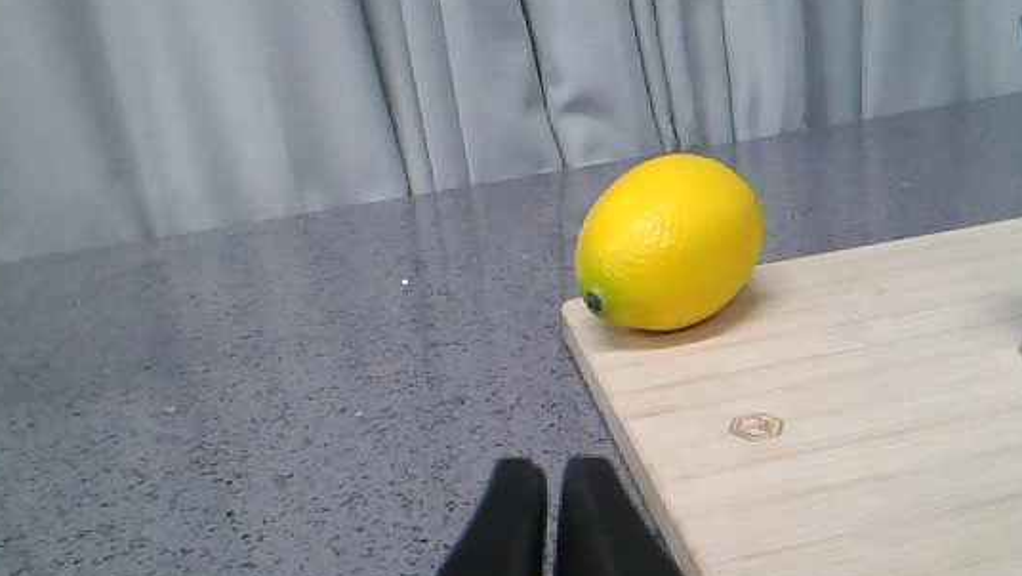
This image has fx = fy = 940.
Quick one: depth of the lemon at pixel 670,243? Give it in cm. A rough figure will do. Depth: 35 centimeters.
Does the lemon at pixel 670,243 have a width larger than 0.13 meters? nope
